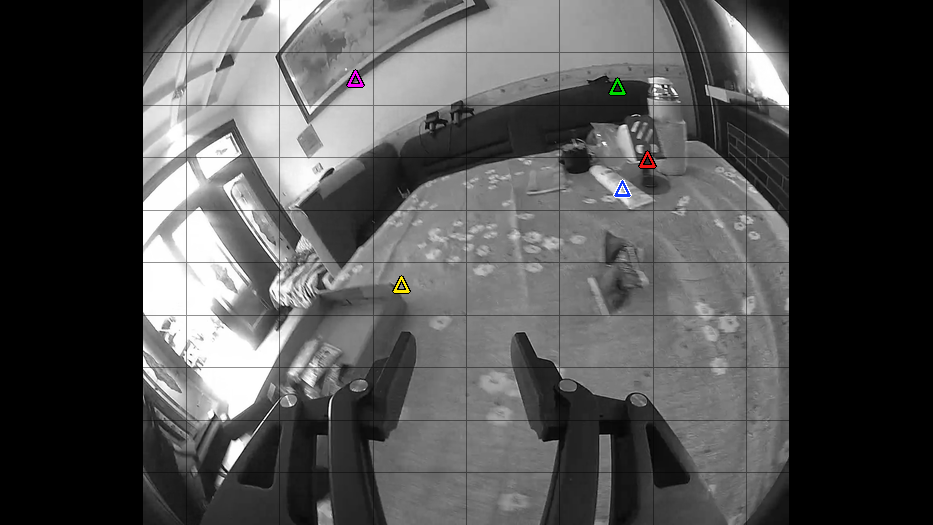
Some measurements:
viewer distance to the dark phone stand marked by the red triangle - 30.1 cm
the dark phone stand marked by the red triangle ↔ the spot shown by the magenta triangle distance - 203.4 cm
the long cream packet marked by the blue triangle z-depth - 31.4 cm
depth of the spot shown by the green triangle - 89.3 cm
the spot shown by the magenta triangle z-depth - 135.2 cm
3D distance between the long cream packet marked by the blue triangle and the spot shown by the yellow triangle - 38.2 cm
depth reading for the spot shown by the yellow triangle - 38.4 cm
